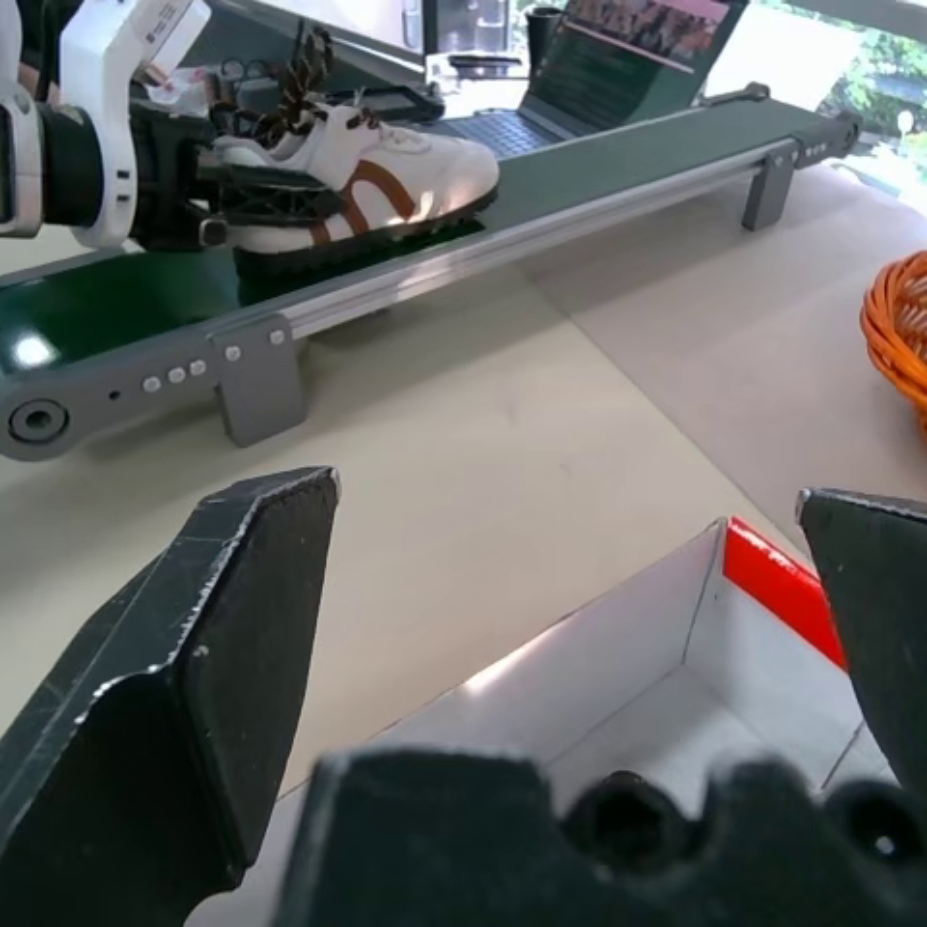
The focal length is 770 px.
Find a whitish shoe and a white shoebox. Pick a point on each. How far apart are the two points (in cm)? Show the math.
Whitish shoe: pixel (406, 182), depth ≈ 39.0 cm
White shoebox: pixel (703, 665), depth ≈ 29.5 cm
Offset in the image plane ≈ 25.7 cm
Depth offset = 39.0 - 29.5 = 9.5 cm
Total distance = sqrt(offset in the image plane^2 + depth offset^2) = sqrt(25.7^2 + 9.5^2) = 27.4 cm
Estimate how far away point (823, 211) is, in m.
0.657
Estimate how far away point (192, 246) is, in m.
0.349
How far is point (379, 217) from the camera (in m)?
0.386
